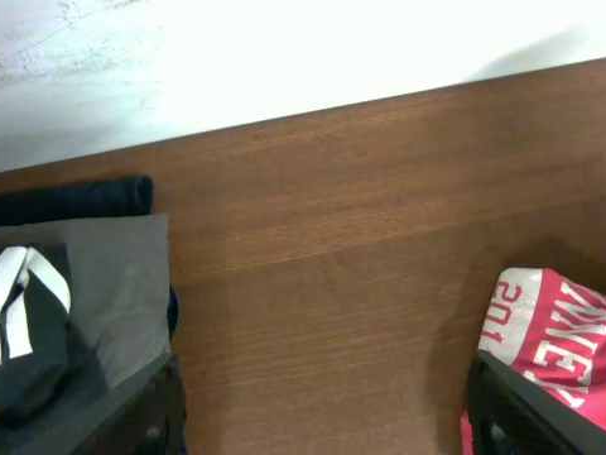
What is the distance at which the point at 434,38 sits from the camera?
350 millimetres

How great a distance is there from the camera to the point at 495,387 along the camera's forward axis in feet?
0.257

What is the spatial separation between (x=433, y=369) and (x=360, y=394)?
6.8cm

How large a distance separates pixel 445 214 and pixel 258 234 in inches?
7.10

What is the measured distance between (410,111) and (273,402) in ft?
1.018

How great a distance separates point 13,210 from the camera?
412 mm

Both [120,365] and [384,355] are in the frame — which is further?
[384,355]

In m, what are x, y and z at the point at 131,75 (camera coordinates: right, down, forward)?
(-0.134, -0.120, 0.331)

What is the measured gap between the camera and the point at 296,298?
376 mm

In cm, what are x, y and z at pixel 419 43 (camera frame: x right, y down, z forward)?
(10.3, -16.1, 35.3)

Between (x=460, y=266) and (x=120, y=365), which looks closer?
(x=120, y=365)

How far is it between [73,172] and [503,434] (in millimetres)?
453

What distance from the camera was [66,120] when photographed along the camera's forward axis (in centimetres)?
37.2

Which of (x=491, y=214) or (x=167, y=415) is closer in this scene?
(x=167, y=415)

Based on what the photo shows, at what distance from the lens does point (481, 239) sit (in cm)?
37.8

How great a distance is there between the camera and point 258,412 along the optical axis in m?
0.352

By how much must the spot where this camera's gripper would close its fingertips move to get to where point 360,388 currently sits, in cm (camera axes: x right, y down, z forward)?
(4.5, 10.5, 25.6)

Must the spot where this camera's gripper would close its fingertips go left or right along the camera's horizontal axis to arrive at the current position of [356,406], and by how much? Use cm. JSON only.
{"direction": "right", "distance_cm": 4.1}

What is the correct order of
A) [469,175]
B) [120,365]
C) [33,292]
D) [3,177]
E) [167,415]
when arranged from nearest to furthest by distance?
[167,415] → [33,292] → [120,365] → [469,175] → [3,177]

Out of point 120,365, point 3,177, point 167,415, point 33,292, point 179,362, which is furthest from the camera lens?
point 3,177

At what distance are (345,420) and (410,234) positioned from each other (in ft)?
0.574

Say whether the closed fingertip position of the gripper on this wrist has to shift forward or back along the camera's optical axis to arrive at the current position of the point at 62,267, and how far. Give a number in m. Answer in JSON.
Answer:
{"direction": "forward", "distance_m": 0.192}

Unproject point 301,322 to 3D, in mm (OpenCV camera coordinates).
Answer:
(-1, 86, 370)

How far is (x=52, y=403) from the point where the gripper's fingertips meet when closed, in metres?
0.256

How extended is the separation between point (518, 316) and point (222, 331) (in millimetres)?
252

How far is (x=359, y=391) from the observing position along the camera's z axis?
0.351 m

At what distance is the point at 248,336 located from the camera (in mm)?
370
